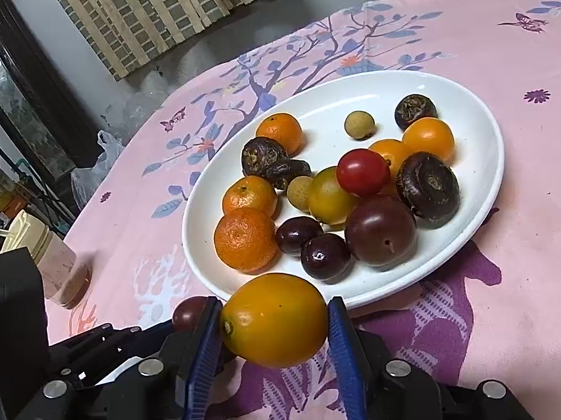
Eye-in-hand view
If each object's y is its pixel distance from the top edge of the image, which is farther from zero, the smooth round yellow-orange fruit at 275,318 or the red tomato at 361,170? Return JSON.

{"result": "the smooth round yellow-orange fruit"}

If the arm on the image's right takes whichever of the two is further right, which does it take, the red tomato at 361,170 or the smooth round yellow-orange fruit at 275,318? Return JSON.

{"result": "the red tomato"}

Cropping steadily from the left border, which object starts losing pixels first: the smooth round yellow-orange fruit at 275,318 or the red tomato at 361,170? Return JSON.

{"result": "the smooth round yellow-orange fruit"}

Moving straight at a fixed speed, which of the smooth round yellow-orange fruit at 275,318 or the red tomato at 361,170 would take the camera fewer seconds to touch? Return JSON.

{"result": "the smooth round yellow-orange fruit"}

